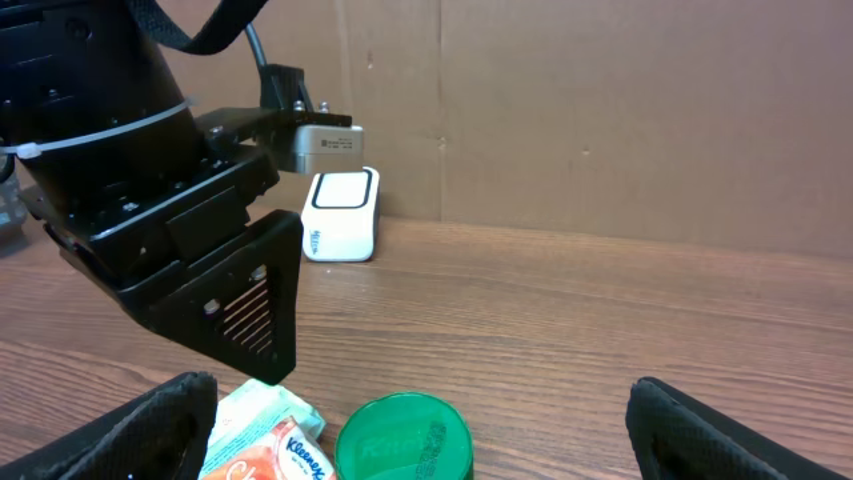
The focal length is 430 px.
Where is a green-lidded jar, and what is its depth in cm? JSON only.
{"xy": [404, 439], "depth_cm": 20.8}
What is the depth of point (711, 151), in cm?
52.3
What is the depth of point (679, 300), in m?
0.45
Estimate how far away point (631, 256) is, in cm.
54.6
